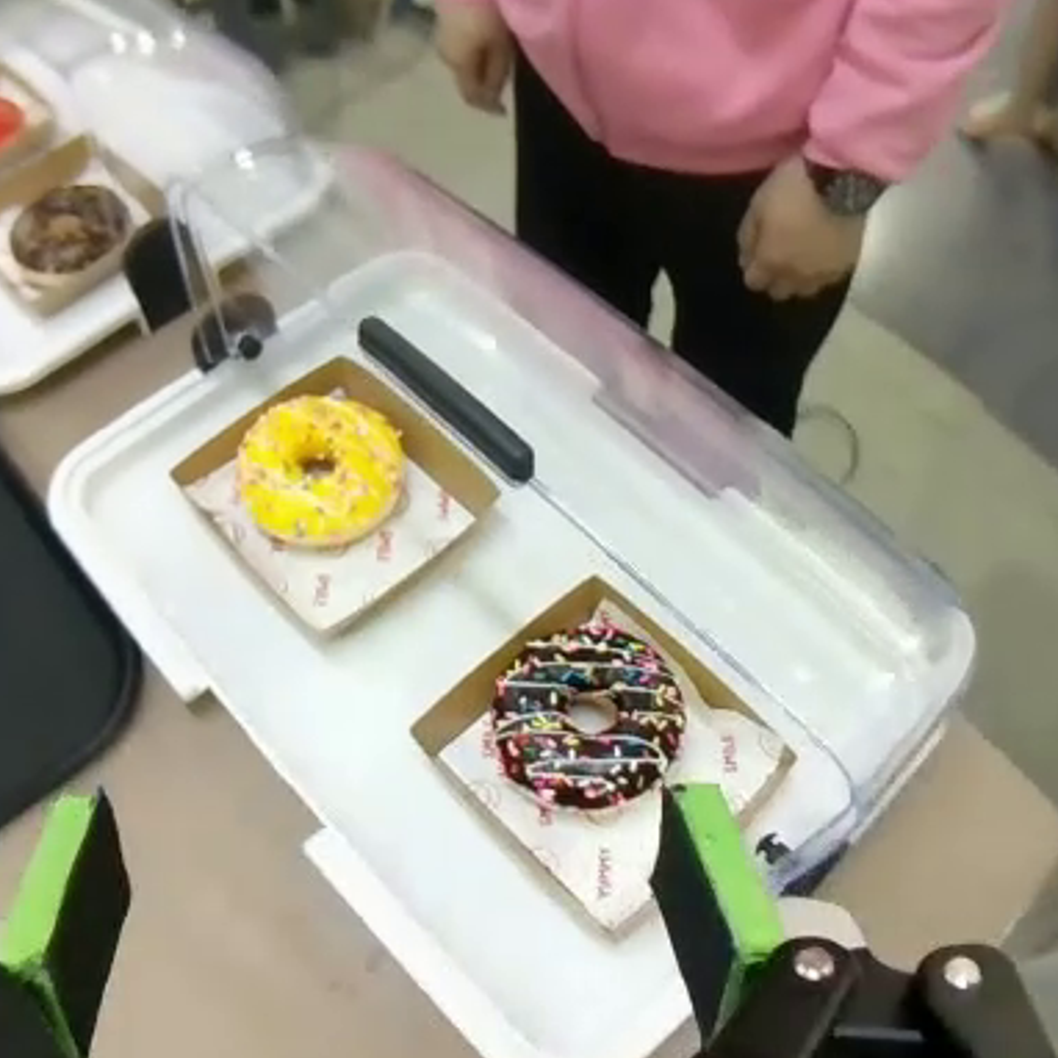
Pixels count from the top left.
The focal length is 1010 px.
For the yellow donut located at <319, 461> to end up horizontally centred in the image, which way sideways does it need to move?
Right.
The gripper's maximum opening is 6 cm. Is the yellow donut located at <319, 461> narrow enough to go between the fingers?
No.
